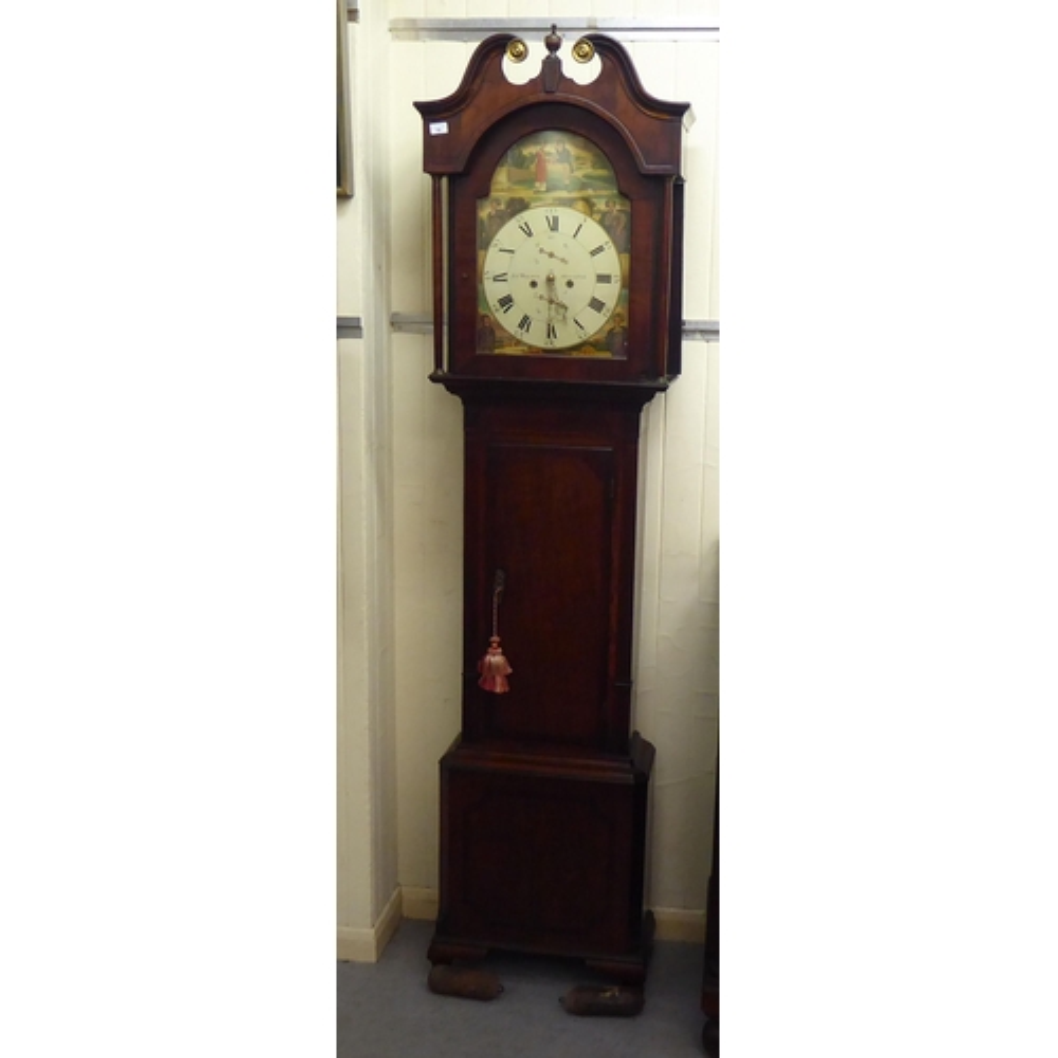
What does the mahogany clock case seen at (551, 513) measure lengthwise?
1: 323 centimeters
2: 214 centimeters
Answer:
2: 214 centimeters
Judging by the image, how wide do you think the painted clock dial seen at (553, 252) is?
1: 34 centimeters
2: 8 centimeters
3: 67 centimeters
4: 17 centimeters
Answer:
1: 34 centimeters
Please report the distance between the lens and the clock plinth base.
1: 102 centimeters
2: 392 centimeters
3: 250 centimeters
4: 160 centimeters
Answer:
2: 392 centimeters
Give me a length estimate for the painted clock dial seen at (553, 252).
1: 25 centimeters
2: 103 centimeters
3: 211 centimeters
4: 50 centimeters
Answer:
4: 50 centimeters
